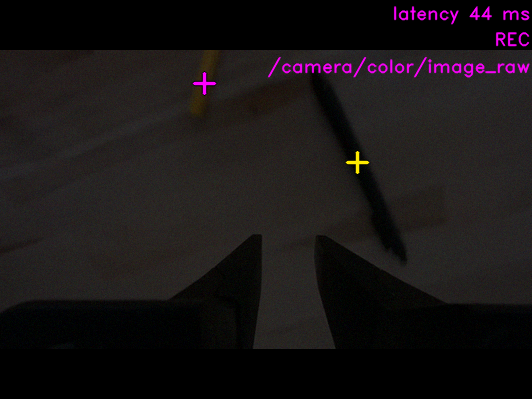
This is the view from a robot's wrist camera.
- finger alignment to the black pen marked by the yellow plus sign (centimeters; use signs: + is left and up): (-4.5, 2.2)
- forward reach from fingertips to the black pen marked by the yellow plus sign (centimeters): 6.7
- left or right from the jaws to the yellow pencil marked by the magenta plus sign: left
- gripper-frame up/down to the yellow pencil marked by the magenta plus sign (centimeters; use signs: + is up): 6.6
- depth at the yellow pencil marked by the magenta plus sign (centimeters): 14.3
